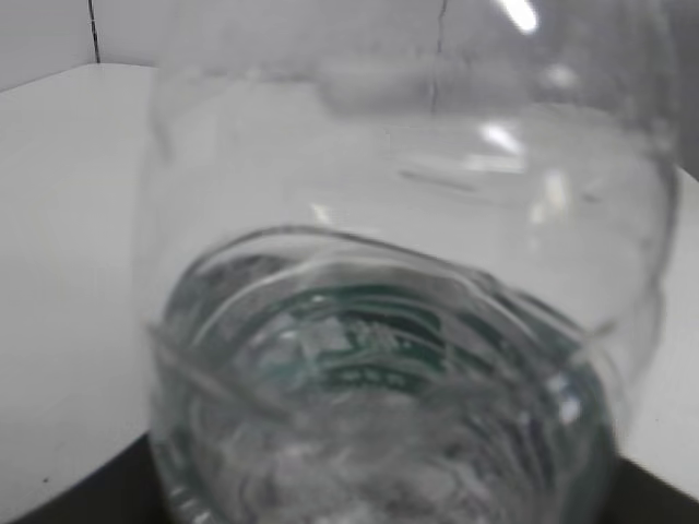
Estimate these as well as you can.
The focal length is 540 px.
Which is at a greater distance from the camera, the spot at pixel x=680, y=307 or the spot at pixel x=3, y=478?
The spot at pixel x=680, y=307

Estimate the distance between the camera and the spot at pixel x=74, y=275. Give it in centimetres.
About 26.1 cm

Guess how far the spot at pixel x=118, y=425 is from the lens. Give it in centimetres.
About 18.3 cm

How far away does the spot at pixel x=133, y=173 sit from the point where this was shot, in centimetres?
About 37.4 cm

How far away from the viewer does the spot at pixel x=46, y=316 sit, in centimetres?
About 23.2 cm

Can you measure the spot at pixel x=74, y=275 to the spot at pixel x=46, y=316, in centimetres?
About 3.3 cm

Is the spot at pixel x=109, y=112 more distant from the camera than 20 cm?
Yes

